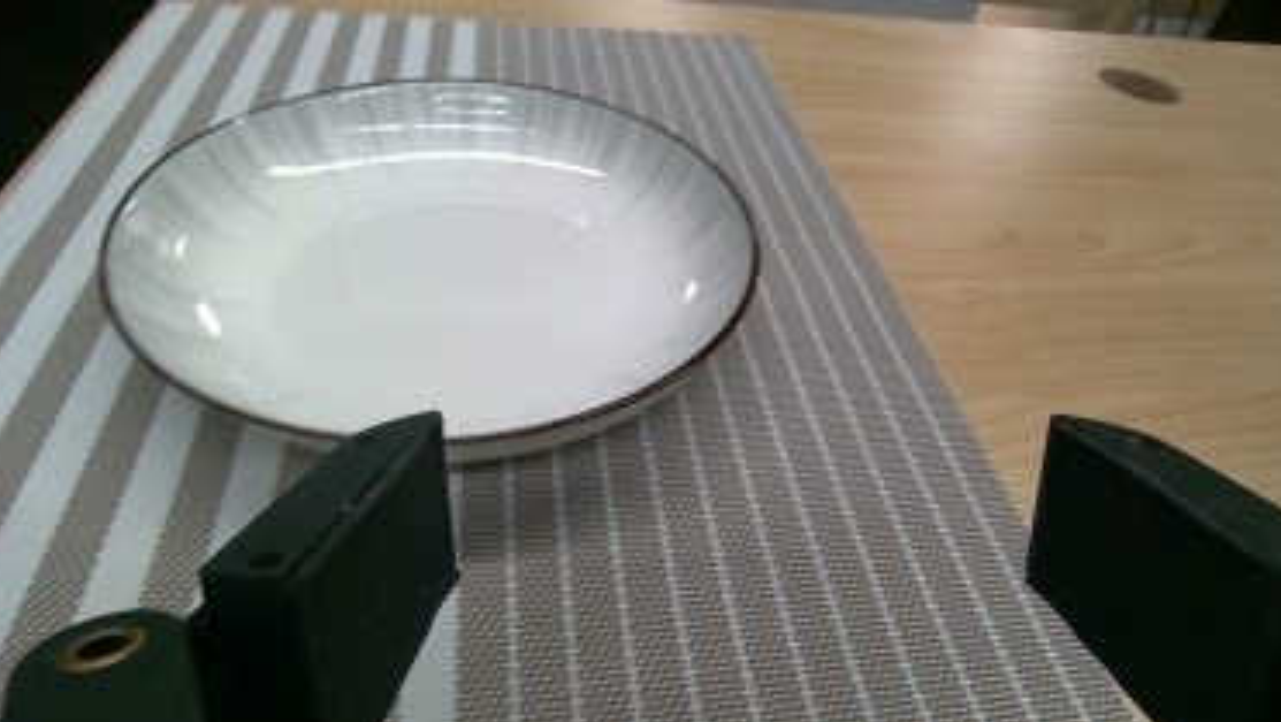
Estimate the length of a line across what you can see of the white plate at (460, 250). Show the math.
True size ≈ 16.9 cm
Edges: (101, 272), (754, 272)
Apparent size = 754 - 101 = 653 px
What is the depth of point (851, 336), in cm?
25.3
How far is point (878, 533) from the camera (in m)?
0.199
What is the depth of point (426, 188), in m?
0.267
